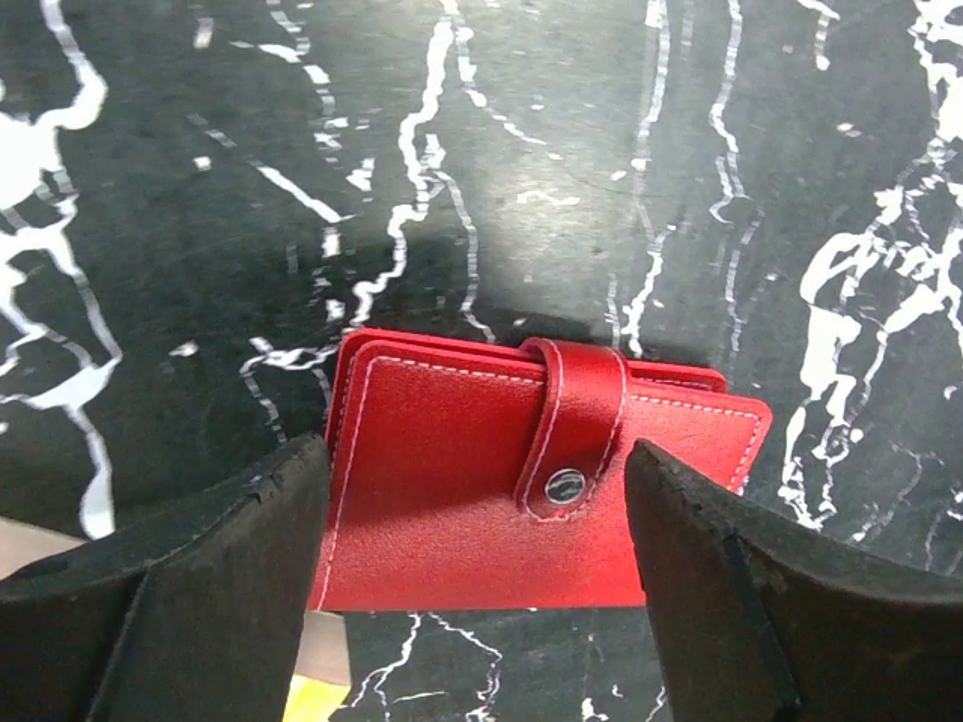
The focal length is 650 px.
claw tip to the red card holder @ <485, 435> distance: 0.3 inches.
